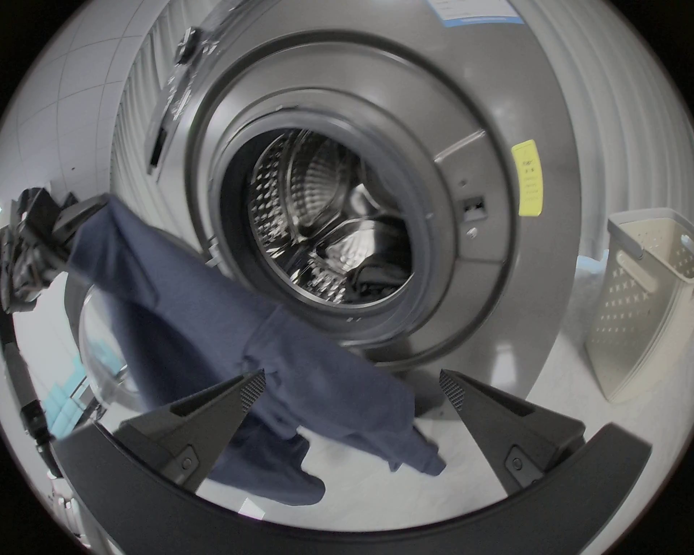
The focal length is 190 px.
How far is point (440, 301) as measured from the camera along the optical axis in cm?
18.4

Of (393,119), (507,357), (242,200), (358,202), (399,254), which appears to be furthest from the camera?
(358,202)

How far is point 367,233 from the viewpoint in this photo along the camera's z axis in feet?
1.60

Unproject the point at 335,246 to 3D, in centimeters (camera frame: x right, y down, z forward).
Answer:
(-3.6, -9.0, 56.3)

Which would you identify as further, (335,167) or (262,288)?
(335,167)

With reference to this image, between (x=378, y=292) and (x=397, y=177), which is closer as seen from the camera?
(x=397, y=177)

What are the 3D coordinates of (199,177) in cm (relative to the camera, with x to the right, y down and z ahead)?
(-22.5, -15.1, 21.7)

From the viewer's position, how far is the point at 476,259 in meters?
0.14

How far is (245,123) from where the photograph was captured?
14.7 centimetres

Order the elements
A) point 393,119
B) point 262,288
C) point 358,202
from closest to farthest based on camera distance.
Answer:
point 393,119 → point 262,288 → point 358,202

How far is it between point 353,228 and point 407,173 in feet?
1.23

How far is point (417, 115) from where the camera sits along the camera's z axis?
0.10 m

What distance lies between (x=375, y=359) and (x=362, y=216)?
13.35 inches

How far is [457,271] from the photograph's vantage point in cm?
16.0

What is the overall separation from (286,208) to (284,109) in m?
0.45

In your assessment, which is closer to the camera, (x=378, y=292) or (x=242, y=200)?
(x=242, y=200)

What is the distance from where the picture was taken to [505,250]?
5.02 inches

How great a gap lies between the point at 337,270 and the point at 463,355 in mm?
434

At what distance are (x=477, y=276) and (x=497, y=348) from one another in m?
0.11

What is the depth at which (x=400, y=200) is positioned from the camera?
0.474ft

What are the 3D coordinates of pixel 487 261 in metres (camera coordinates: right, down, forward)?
(0.122, -0.013, 0.141)

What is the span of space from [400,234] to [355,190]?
0.499ft

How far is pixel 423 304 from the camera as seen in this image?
19.1 cm
